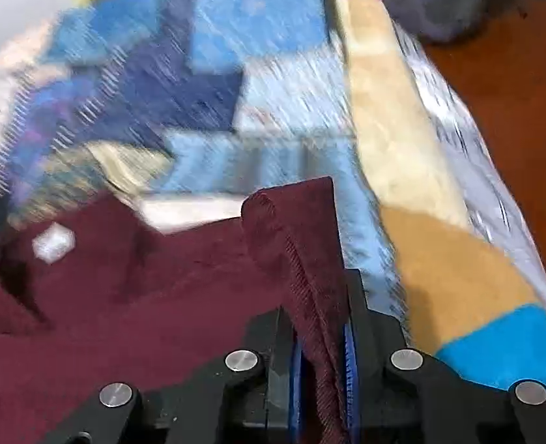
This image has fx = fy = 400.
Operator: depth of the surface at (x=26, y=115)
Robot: around 53.4 centimeters
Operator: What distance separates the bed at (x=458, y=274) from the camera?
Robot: around 22.7 centimeters
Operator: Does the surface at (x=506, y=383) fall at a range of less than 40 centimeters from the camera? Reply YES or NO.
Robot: YES
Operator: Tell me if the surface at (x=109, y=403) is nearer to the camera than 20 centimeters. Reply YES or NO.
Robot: YES
